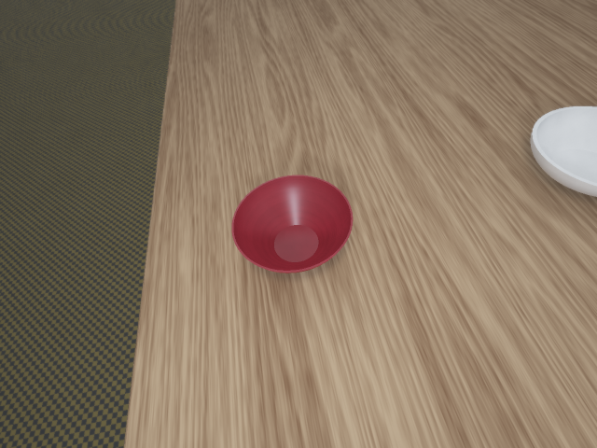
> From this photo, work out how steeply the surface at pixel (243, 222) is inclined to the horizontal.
About 57°
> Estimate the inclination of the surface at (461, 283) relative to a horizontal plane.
About 0°
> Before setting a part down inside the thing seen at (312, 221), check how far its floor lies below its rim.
About 0.036 m
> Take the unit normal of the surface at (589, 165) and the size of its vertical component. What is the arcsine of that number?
About 90°
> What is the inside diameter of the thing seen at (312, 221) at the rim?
About 0.096 m
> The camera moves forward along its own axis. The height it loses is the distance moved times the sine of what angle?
About 53°
